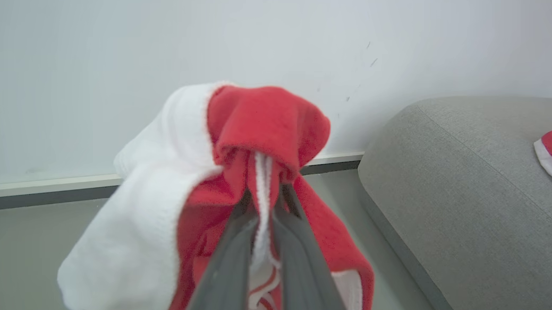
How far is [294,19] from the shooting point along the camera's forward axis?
19.39 inches

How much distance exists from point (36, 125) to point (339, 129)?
0.672 m

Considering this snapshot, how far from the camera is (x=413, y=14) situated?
0.565 m

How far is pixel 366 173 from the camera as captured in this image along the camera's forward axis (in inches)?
24.55

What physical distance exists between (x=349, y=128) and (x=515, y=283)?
473 millimetres

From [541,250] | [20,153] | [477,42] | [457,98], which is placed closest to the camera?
[541,250]

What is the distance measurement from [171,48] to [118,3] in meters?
0.098

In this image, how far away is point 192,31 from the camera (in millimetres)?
447

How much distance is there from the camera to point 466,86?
2.530 ft

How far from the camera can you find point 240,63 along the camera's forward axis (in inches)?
20.10

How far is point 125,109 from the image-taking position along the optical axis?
489 mm

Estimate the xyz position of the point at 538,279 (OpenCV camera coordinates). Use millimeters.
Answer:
(359, 169, 336)

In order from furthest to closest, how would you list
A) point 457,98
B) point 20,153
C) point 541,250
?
point 457,98 > point 20,153 > point 541,250

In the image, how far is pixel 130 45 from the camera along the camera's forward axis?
42.7 centimetres

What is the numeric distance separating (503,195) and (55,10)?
0.726 metres

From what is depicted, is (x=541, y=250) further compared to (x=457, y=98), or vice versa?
(x=457, y=98)

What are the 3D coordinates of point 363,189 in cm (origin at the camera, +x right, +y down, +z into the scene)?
(21.6, 8.7, 64.1)

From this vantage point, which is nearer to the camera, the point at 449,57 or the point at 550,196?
the point at 550,196

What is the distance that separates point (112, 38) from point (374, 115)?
2.053 feet

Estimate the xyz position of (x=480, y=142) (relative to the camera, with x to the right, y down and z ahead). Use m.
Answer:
(0.350, -0.021, 0.448)

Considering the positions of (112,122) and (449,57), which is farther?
(449,57)

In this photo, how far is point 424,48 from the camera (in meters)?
0.633

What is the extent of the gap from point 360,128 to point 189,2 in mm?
526
